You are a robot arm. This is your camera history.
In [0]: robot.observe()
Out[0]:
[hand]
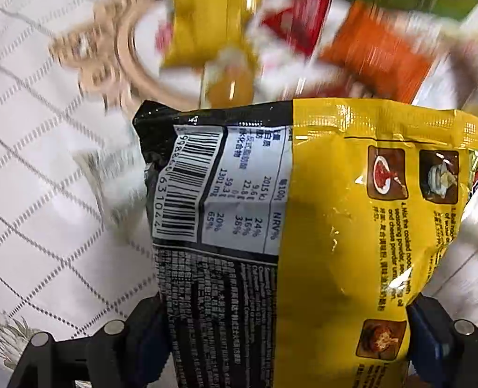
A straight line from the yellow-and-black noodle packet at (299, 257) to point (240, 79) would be 149 mm long.
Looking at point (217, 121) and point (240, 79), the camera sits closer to point (217, 121).
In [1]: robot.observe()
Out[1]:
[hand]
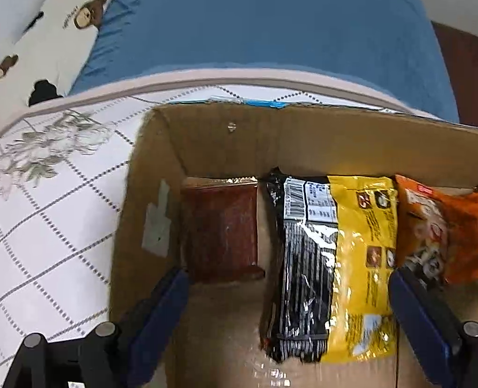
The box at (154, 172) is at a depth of 181 mm.
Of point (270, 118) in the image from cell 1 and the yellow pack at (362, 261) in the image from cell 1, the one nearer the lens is point (270, 118) in the image from cell 1.
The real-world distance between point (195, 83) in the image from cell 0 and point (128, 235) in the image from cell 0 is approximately 114 mm.
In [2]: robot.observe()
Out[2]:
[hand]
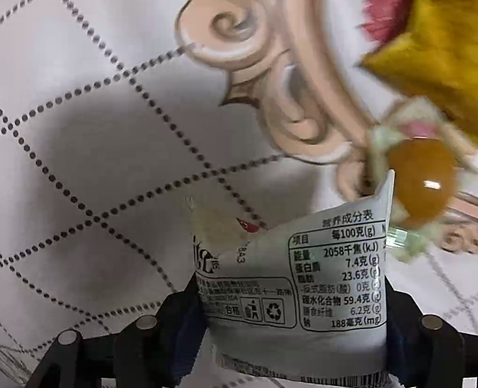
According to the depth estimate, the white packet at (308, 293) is 72 mm from the camera.
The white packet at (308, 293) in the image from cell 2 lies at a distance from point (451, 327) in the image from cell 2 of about 43 mm.
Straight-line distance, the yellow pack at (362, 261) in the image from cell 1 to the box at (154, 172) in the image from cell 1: 159 mm.
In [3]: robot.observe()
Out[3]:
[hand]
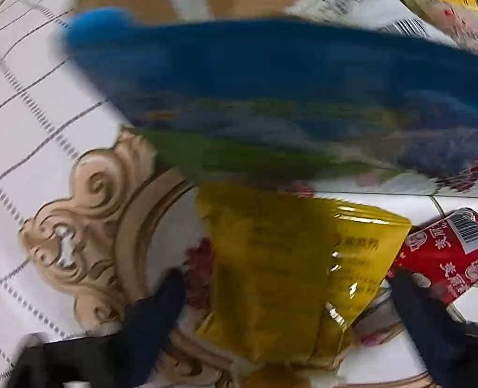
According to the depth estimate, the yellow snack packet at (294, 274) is 97 mm from the camera.
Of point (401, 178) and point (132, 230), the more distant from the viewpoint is point (132, 230).
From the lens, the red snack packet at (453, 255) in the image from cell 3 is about 97 mm away.
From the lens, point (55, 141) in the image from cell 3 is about 142 mm away.
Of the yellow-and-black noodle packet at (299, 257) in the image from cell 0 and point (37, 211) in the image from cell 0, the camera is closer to the yellow-and-black noodle packet at (299, 257) in the image from cell 0.
